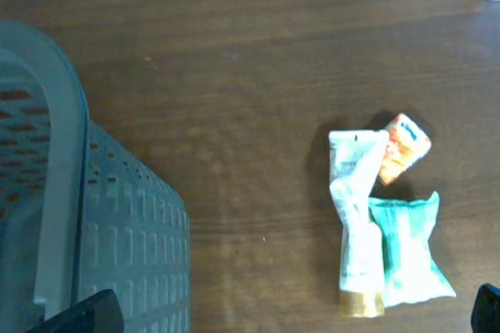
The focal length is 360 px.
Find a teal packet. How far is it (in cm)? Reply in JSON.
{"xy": [406, 219], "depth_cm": 38.4}
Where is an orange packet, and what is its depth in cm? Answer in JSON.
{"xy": [409, 145], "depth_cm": 41.9}
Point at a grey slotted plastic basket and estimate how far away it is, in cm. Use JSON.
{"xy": [68, 220], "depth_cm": 16.5}
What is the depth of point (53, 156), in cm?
17.1
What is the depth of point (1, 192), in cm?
40.4
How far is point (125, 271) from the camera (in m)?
0.257
